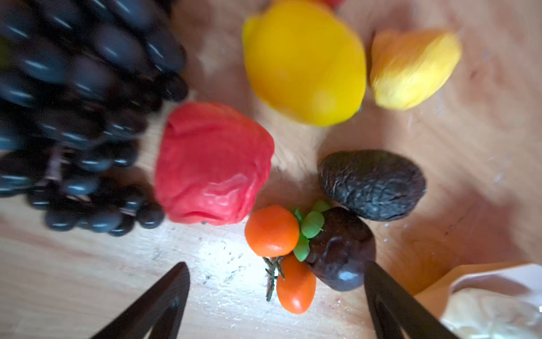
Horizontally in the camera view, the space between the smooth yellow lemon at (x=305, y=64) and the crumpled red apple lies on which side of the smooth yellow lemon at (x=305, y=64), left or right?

Left

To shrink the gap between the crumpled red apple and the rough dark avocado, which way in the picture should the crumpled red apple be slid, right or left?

Right

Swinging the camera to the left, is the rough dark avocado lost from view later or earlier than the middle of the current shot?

Earlier

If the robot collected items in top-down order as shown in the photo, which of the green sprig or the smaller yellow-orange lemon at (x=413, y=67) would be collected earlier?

The smaller yellow-orange lemon

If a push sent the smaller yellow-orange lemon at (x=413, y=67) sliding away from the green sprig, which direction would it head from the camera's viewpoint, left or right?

Right

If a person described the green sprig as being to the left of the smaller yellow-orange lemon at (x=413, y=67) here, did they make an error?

No

